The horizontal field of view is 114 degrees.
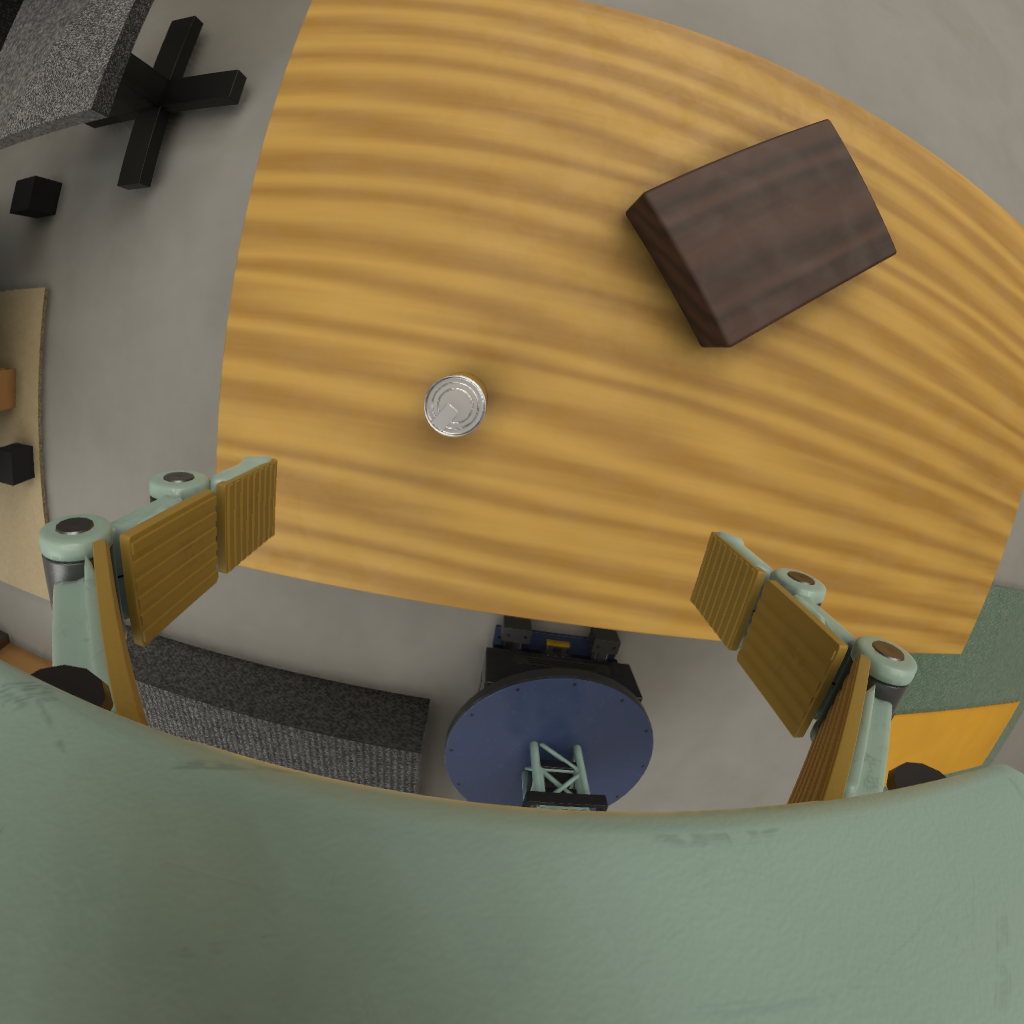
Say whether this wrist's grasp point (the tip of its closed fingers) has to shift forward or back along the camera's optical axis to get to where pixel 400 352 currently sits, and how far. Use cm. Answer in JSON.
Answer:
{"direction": "forward", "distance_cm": 34.1}

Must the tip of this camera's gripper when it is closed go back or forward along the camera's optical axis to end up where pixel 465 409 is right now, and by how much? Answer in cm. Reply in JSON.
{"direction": "forward", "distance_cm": 26.8}

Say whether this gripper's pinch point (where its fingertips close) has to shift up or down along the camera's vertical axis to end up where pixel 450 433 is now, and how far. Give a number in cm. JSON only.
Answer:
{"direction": "up", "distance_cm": 8.1}

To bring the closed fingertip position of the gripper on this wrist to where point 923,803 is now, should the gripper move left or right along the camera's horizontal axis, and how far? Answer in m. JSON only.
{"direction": "right", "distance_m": 0.045}

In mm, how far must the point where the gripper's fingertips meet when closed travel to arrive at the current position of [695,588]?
89

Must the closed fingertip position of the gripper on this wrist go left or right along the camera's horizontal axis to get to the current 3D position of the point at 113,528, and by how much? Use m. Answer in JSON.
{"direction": "left", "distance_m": 0.096}

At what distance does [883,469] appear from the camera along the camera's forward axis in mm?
596

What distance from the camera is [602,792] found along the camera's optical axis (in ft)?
3.733

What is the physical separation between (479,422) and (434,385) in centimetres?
5.4

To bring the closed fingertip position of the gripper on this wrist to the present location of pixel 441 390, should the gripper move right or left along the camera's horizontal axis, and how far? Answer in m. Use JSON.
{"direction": "left", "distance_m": 0.057}

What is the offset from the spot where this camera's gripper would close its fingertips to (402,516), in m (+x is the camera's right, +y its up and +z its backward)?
(-0.121, 0.003, -0.398)

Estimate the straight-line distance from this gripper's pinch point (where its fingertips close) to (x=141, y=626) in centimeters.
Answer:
13.0

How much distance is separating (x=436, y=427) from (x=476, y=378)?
89 millimetres

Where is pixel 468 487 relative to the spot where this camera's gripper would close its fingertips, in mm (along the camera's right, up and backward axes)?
(-42, 36, -389)

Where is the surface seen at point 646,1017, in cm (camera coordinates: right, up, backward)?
(0.7, -2.5, -1.6)

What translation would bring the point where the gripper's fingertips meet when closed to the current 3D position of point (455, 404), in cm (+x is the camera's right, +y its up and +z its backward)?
(-4.4, 10.7, -26.7)

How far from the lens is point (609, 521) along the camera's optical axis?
1.989 feet

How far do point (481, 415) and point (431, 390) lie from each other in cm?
5.2

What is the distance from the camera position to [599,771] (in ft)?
3.653

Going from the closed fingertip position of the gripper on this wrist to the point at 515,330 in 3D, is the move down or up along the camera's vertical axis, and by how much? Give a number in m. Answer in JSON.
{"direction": "up", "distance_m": 0.206}
